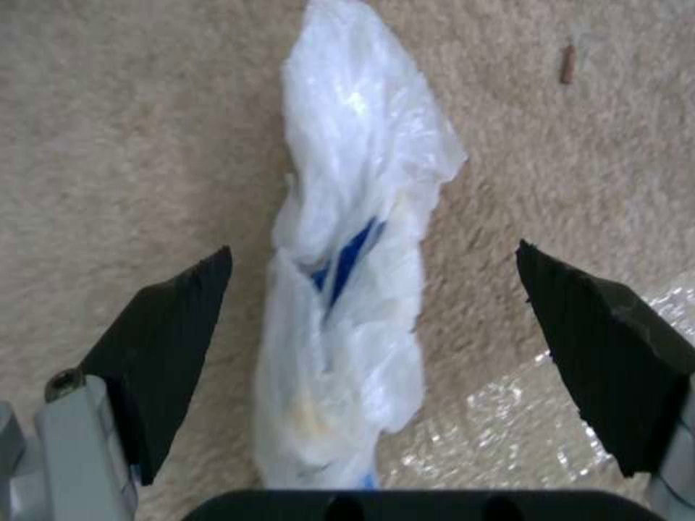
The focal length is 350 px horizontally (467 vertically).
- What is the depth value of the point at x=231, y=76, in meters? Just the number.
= 0.164
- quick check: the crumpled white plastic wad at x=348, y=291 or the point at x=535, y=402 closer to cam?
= crumpled white plastic wad at x=348, y=291
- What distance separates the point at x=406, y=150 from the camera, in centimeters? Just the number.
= 13.5
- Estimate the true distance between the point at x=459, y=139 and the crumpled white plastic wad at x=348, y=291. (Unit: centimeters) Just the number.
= 9.1
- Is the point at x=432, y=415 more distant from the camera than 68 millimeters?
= yes
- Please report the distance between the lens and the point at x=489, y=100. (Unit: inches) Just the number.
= 6.7
